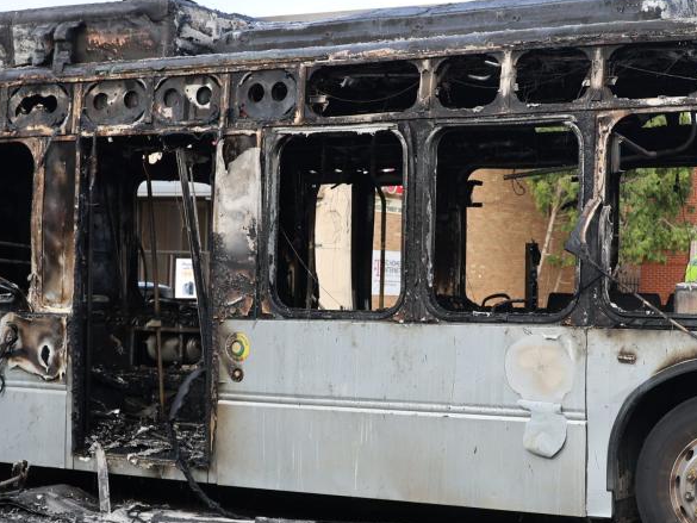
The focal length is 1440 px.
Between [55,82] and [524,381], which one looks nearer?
[524,381]

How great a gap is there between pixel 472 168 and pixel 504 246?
69.3 inches

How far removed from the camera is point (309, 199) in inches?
381

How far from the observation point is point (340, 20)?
9146 millimetres

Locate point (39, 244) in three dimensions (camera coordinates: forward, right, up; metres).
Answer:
(9.75, -2.04, 0.11)

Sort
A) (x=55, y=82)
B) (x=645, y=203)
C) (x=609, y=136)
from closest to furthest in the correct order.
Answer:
(x=609, y=136), (x=55, y=82), (x=645, y=203)

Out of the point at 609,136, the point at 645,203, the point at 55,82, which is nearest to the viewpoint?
the point at 609,136

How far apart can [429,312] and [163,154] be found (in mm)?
3346

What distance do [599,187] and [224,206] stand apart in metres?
2.51

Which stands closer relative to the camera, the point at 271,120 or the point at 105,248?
the point at 271,120

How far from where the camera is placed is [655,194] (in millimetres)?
15626

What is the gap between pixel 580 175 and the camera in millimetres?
7710

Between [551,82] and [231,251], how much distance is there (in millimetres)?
2274

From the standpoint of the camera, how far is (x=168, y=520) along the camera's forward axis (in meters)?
8.87

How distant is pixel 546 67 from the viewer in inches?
316

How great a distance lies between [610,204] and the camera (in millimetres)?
7629

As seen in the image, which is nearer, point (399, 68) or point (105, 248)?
point (399, 68)

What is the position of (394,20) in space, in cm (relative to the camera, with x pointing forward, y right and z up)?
(881, 29, 146)

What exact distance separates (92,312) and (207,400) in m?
1.81

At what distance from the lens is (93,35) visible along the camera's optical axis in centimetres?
1002

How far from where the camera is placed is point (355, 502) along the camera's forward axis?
31.5 ft

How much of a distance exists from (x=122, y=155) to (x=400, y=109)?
3.00 m

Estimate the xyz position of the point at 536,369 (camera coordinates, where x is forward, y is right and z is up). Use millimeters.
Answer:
(7730, 1019, -586)
